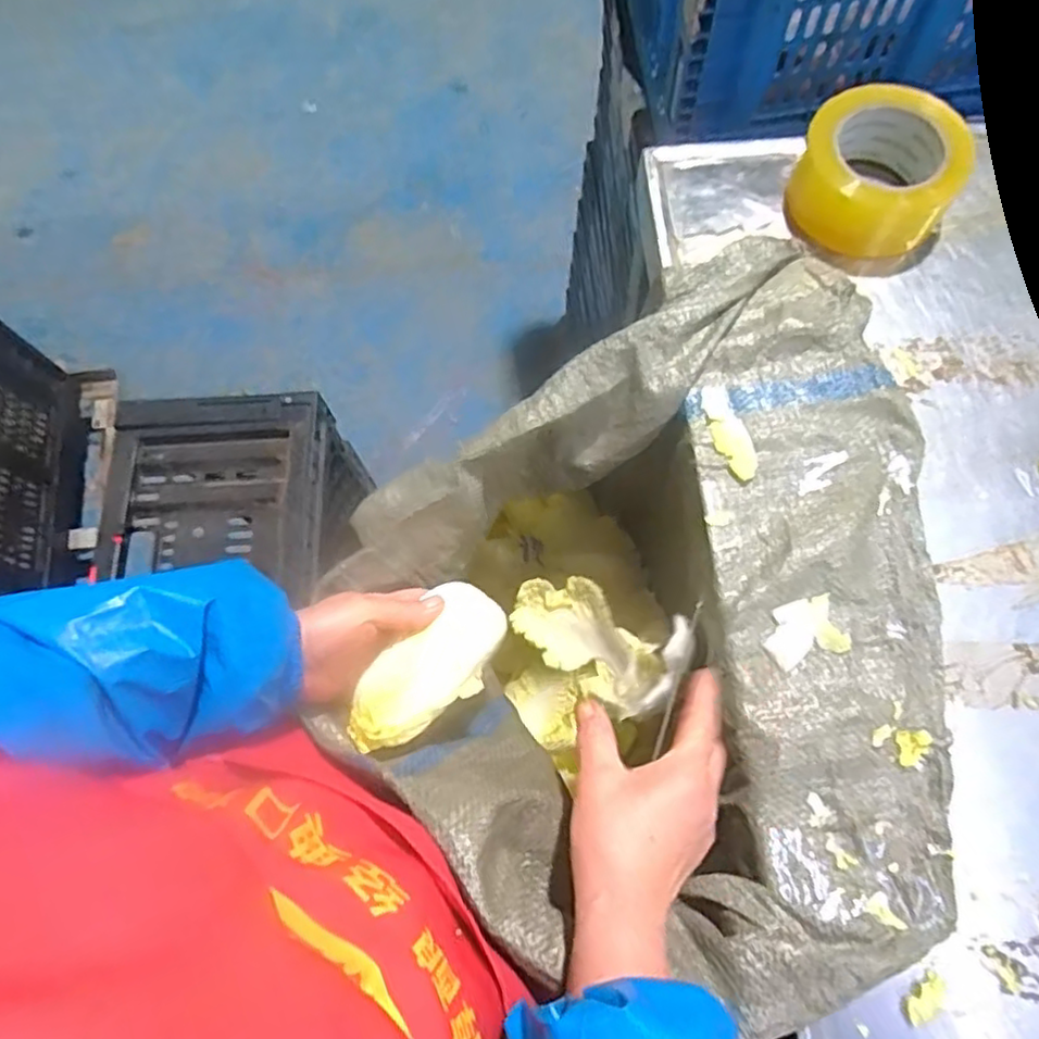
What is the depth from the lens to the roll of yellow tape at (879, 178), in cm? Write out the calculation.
Edges: (934, 95), (826, 259)
Physical span across the view ≈ 14.8 cm
Apparent span = √((934 − 826)² + (259 − 95)²) = 196 px
Focal length ≈ 730 px
Distance = focal length × physical span ÷ apparent span = 730 × 14.8 ÷ 196 = 55.1 cm
